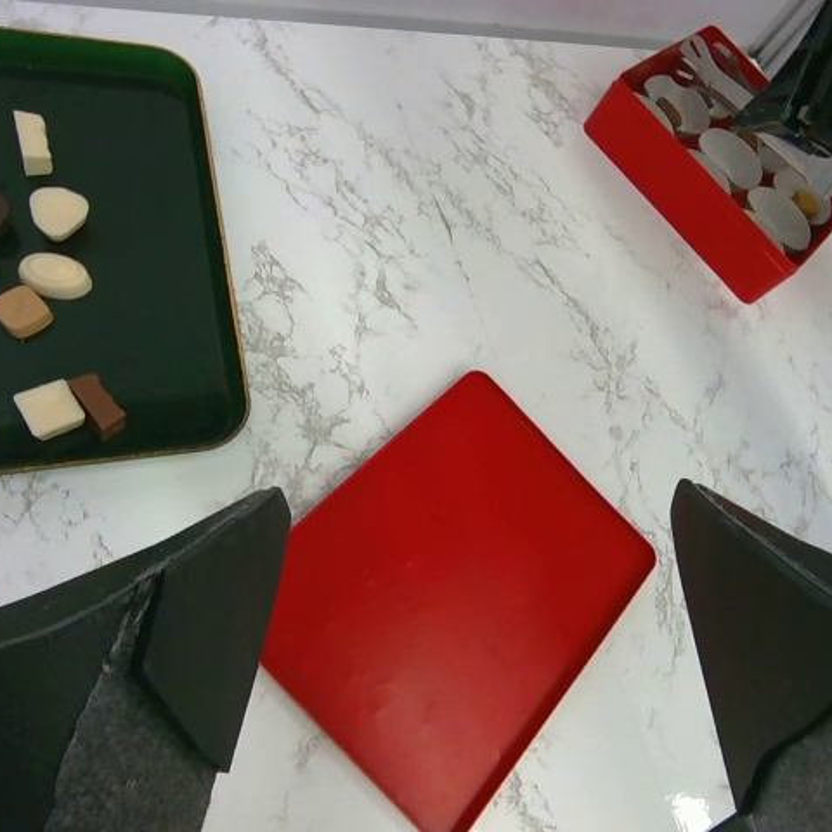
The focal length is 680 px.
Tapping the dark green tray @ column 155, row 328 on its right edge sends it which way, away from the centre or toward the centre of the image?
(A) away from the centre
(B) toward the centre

(A)

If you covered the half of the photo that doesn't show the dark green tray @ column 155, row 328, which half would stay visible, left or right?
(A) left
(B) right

(A)

